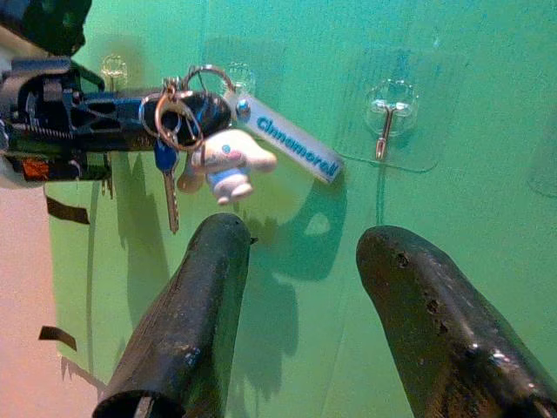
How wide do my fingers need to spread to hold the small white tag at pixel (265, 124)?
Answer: 0.014 metres
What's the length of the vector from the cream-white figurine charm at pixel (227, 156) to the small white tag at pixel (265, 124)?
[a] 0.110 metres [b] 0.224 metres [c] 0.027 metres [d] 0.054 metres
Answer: c
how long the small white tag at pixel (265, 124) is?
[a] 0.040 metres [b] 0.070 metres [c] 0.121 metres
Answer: b
